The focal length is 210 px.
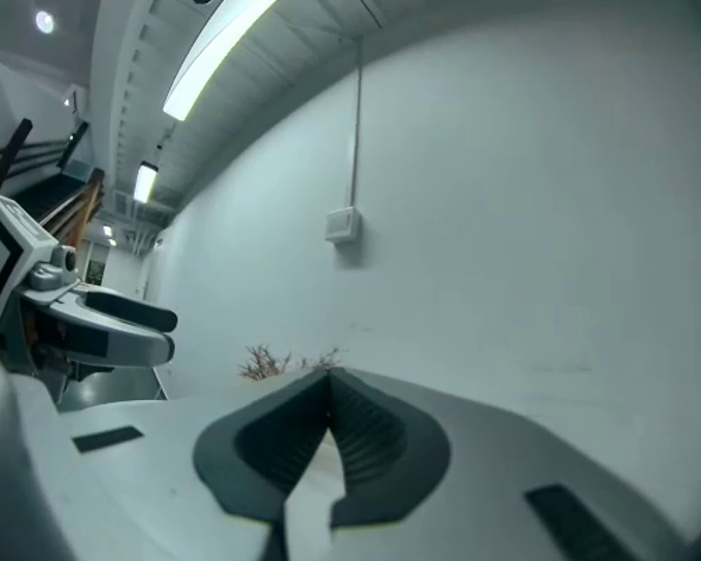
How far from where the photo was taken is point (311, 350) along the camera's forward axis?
0.584 metres

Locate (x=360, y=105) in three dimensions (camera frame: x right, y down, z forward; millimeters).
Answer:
(50, -667, 658)

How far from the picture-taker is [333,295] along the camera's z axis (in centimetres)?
57.6

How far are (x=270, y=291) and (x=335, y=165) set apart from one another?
0.510 meters

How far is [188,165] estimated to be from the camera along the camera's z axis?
191.8cm

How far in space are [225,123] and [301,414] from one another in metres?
2.230

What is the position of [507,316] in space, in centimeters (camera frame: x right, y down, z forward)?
(28.8, 7.1, 34.6)

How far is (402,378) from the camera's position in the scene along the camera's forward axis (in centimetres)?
43.5

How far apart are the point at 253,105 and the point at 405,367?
1964mm

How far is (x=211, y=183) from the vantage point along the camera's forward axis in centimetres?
158.2

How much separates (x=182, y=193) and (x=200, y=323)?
275.4cm

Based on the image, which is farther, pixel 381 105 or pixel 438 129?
pixel 381 105

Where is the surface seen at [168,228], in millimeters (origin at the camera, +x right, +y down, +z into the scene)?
(-2790, -757, 2516)

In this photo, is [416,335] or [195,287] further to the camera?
[195,287]

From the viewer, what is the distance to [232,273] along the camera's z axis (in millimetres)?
945

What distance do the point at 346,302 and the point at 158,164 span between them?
3087 millimetres

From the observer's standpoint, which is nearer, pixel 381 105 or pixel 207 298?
pixel 381 105

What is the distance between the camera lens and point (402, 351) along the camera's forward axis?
17.61 inches

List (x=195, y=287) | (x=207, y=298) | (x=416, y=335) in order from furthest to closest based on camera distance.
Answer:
(x=195, y=287), (x=207, y=298), (x=416, y=335)

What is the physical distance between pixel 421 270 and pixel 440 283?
0.159ft

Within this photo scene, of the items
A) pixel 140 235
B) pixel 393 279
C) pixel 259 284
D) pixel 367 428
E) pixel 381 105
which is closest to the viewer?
pixel 367 428

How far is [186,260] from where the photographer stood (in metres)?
1.541

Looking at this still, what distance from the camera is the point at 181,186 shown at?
2363 millimetres
